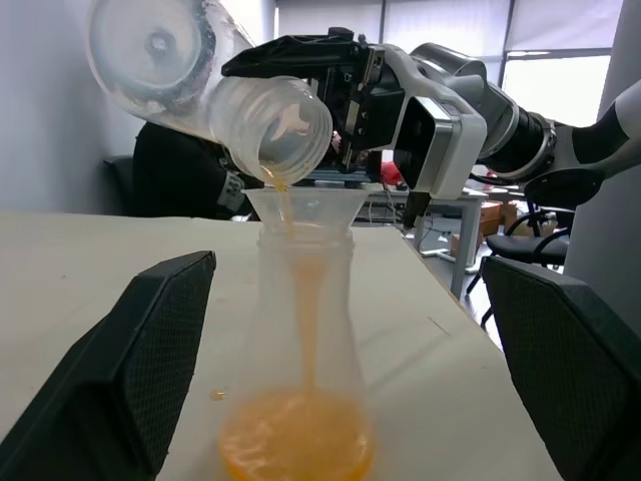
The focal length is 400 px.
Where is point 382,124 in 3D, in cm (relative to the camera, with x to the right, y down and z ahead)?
(3.4, -6.4, 21.6)

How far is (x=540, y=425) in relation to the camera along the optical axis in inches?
2.97

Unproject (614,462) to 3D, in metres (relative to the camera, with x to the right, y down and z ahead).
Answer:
(0.046, 0.034, 0.061)

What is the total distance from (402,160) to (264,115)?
8.2cm

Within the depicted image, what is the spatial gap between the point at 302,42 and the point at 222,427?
212mm

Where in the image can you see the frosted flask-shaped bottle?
(300, 332)

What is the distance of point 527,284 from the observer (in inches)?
3.13

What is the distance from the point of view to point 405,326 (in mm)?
361

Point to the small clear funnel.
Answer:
[305,205]

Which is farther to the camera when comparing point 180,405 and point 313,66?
point 313,66

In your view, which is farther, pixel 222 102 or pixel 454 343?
pixel 454 343

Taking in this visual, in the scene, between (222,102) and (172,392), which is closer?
(172,392)

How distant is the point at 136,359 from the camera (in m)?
0.060

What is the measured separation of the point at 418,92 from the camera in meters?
0.206

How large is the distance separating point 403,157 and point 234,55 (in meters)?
0.111

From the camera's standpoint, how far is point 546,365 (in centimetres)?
7.3

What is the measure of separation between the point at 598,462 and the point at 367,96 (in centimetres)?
18.5

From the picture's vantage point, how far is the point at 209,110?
211 mm

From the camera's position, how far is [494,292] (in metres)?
0.093
